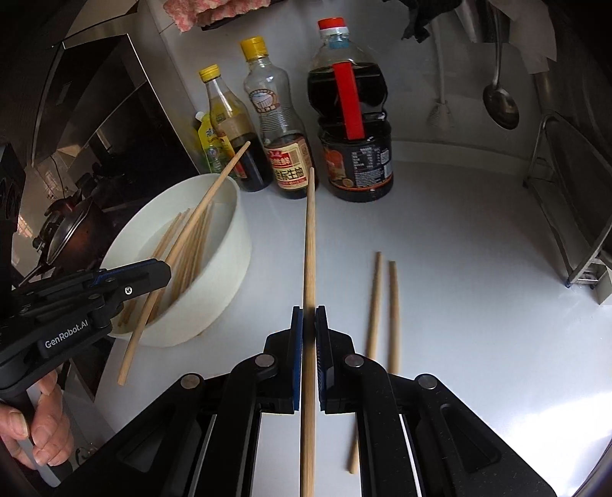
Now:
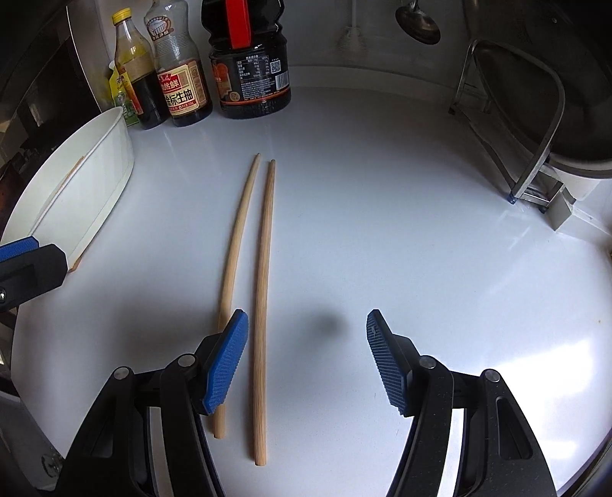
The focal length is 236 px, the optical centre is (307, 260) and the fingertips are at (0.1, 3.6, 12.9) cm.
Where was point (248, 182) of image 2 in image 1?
[376, 284]
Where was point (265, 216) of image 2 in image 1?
[393, 318]
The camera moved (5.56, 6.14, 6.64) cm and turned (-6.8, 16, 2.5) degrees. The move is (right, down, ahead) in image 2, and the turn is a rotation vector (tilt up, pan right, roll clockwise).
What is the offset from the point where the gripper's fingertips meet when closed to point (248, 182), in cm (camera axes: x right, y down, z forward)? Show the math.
Same point in image 1: (376, 284)
Lens distortion: too large to triangulate
Estimated depth: about 19.4 cm
Right of the camera: about -5.2 cm
Down from the camera: about -6.8 cm
From the fingertips = (right, down, depth) - fingertips = (-5.2, -6.8, 19.4) - (0.1, 3.6, 12.9) = (-5.3, -10.4, 6.5) cm
Between the fingers? no
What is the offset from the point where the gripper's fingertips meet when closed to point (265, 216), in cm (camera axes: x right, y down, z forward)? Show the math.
Same point in image 1: (393, 318)
Lens distortion: too large to triangulate
Estimated depth: about 17.4 cm
Right of the camera = (x - centre x) * depth / focal length = (265 - 307) * 17.4 / 236 = -3.1 cm
Down from the camera = (y - centre y) * depth / focal length = (216 - 260) * 17.4 / 236 = -3.2 cm
From the fingertips = (right, down, depth) - fingertips = (-3.1, -3.2, 17.4) - (0.1, 3.6, 12.9) = (-3.2, -6.8, 4.5) cm
Between the fingers? no
